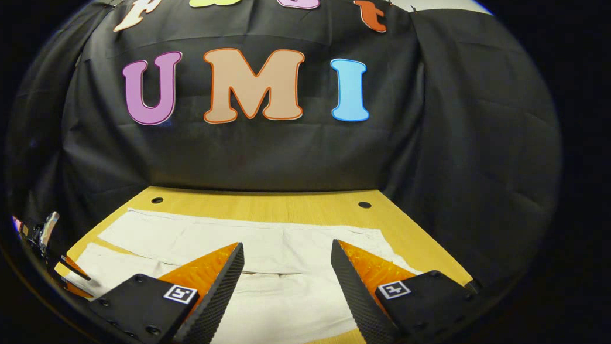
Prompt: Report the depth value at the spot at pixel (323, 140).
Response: 738 millimeters

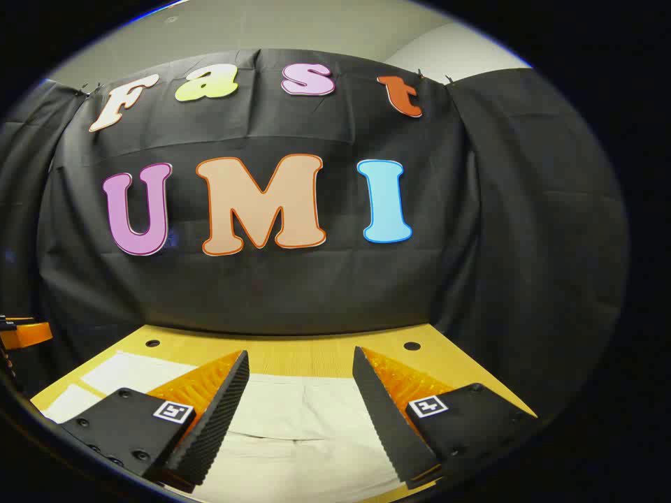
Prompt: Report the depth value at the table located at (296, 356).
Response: 567 millimeters

